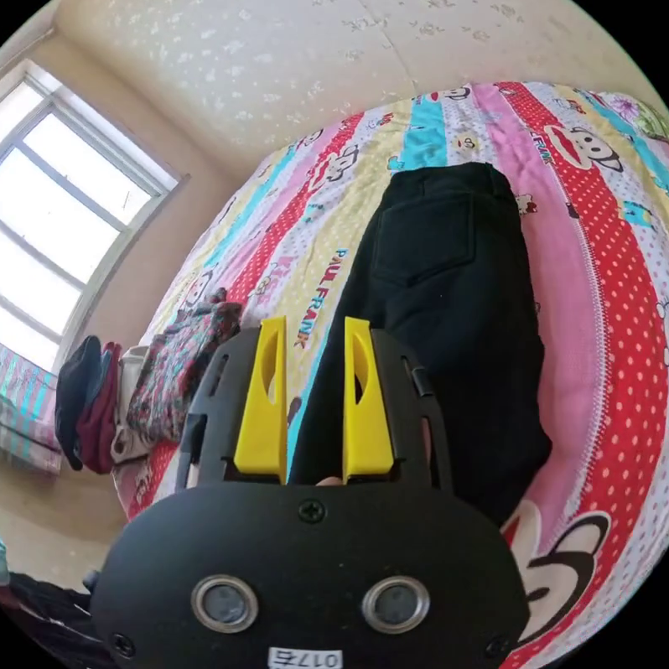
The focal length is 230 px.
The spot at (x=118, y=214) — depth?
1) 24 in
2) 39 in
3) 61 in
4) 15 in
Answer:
2)
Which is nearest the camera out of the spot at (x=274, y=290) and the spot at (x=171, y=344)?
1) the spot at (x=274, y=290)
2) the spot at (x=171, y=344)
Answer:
1)
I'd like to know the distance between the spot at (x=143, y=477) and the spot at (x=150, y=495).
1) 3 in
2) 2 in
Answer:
1)
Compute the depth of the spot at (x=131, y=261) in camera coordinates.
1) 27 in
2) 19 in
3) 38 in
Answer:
3)
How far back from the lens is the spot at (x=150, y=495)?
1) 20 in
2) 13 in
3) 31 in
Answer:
2)
